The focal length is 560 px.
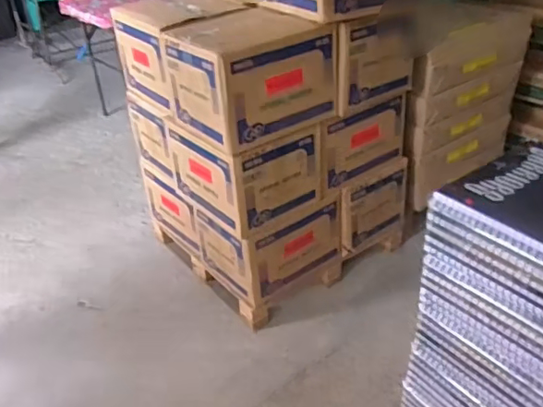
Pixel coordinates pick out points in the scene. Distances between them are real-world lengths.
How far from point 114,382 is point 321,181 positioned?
101.4 cm

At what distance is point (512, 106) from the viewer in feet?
8.768

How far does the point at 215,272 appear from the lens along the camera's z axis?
2175 mm

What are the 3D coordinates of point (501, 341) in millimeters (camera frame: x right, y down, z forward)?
(189, 114, 465)

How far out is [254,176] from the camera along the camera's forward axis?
1749mm

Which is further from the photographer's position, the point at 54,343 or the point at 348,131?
the point at 54,343

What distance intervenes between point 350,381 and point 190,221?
84.3cm

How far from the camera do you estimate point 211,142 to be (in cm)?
173.8

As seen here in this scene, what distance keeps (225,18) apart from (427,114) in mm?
970

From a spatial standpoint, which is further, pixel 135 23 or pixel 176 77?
pixel 135 23

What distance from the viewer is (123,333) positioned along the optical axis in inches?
83.01

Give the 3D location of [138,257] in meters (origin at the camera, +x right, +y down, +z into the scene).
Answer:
(-0.614, 0.246, 2.571)

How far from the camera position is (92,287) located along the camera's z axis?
95.61 inches

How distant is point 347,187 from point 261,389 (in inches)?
30.36

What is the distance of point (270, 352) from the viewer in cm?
196.5

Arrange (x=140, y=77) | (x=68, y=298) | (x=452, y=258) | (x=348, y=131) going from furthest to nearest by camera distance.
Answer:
(x=68, y=298) → (x=140, y=77) → (x=348, y=131) → (x=452, y=258)

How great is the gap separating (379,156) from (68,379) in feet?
4.594

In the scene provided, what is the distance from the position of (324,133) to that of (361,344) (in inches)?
29.73

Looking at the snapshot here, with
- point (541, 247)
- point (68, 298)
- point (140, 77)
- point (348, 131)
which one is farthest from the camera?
point (68, 298)

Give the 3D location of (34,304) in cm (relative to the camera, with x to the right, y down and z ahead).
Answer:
(-100.6, 42.7, 236.9)

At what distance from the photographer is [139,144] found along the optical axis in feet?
7.682

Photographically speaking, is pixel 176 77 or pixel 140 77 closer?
pixel 176 77

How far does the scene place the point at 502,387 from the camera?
0.486 meters
